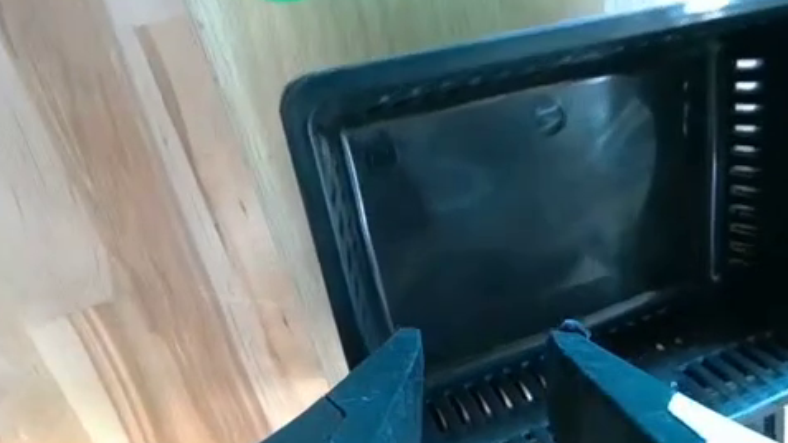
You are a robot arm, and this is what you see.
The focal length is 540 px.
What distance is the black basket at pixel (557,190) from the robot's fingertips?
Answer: 0.156 m
